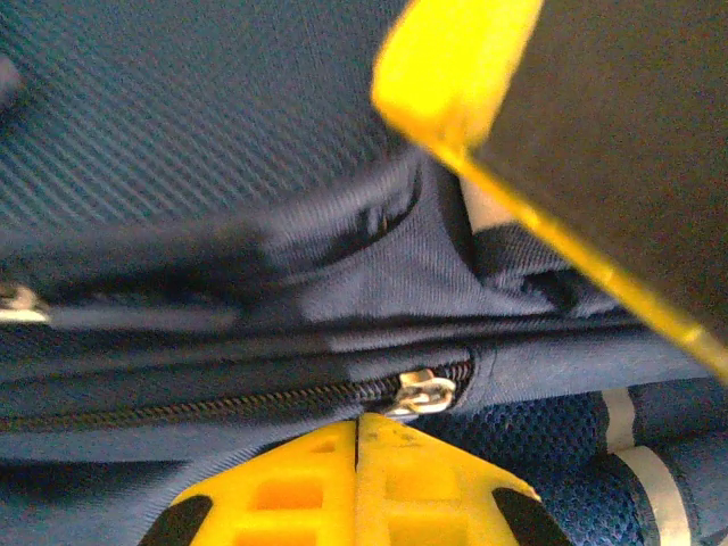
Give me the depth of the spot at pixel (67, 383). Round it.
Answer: I'd estimate 8cm.
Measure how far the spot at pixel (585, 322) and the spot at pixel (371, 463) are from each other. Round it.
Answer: About 7cm.
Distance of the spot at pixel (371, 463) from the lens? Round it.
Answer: That's 7cm.
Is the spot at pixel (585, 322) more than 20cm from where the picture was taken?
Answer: No.
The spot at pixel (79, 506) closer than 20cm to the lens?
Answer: Yes.
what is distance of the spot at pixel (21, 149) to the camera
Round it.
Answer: I'd estimate 7cm.
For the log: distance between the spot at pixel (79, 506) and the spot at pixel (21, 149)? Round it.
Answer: Around 8cm.
